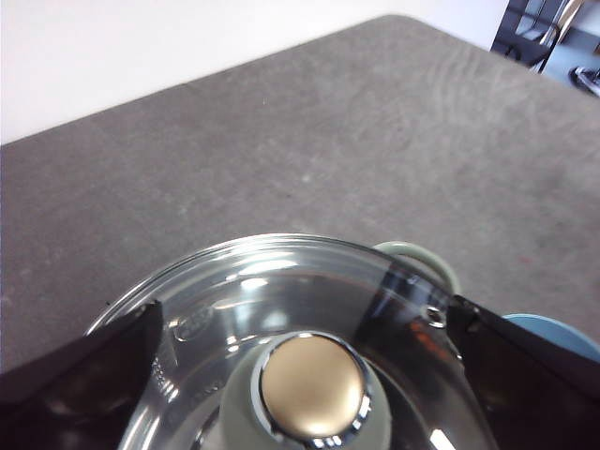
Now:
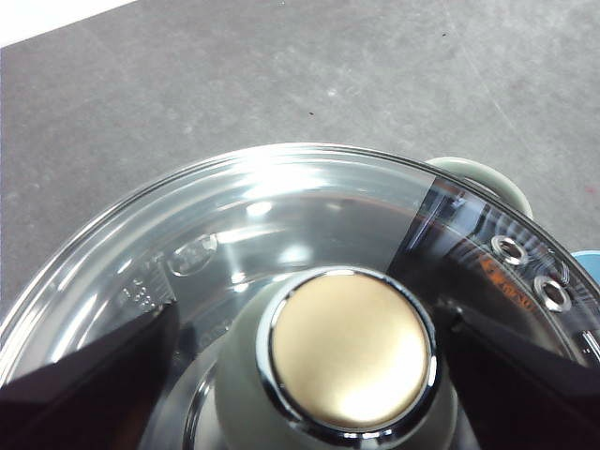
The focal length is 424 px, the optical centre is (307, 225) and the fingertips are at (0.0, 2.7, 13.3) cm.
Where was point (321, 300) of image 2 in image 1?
[294, 355]
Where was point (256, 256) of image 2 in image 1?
[245, 322]
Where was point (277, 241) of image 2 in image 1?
[261, 310]
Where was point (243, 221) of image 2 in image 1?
[234, 295]
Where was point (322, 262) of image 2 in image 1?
[296, 327]
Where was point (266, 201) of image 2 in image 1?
[252, 278]
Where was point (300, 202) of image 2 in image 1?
[280, 280]
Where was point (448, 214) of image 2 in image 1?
[392, 288]
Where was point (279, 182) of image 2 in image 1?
[263, 263]
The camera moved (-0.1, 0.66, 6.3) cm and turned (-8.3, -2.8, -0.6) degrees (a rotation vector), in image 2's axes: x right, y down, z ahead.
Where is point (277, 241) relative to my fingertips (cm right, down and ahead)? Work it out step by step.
In image 1: (261, 310)
Lens distortion: small
Corrected for the turn = (261, 310) rotated by (8.3, 2.8, 0.6) degrees = (282, 247)
Parallax in y = 247 - 241 = 6 px, too small to triangulate
Estimated depth ~ 21.4 cm
Right of the camera = (x - centre x) * depth / focal length = (277 - 307) * 21.4 / 424 = -1.5 cm
Down from the camera = (y - centre y) * depth / focal length = (241 - 225) * 21.4 / 424 = 0.8 cm
From the fingertips = (right, down, depth) - fingertips = (-1.5, 0.8, 21.4) - (0.0, 2.7, 13.3) = (-1.5, -1.9, 8.1) cm
Between the fingers? no
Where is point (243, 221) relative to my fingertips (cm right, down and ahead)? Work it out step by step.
In image 1: (234, 295)
Lens distortion: small
Corrected for the turn = (234, 295) rotated by (8.3, 2.8, 0.6) degrees = (256, 232)
Parallax in x = 256 - 243 = 13 px
Pixels from centre = 256 - 307 = -51 px
Depth = (focal length * move right - pixels from centre * move ahead) / parallax = (424 * (-0.1) - (-51) * 6.3) / 13 = (-42.4 - (-321.3)) / 13 = 278.9 / 13 = 21.5 cm
Right of the camera = (x - centre x) * depth / focal length = (243 - 307) * 21.5 / 424 = -3.2 cm
Down from the camera = (y - centre y) * depth / focal length = (221 - 225) * 21.5 / 424 = -0.2 cm
From the fingertips = (right, down, depth) - fingertips = (-3.2, -0.2, 21.5) - (0.0, 2.7, 13.3) = (-3.2, -2.9, 8.2) cm
Between the fingers? no
